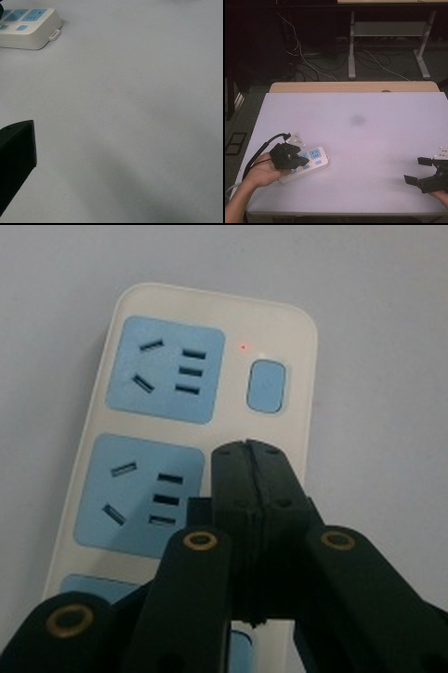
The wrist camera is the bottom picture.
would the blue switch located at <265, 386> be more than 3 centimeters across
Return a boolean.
False
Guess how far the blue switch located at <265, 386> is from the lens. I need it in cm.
13.4 centimeters.
